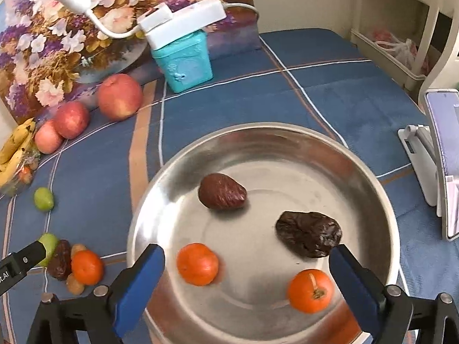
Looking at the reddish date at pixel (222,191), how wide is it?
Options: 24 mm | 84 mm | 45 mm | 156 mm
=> 45 mm
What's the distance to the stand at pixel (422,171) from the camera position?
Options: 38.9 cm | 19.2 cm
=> 19.2 cm
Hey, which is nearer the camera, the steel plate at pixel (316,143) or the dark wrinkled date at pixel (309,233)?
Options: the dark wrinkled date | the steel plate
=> the dark wrinkled date
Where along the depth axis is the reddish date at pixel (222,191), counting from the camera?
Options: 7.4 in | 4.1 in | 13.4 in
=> 7.4 in
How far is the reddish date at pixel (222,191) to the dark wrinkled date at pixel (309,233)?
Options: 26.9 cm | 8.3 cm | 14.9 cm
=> 8.3 cm
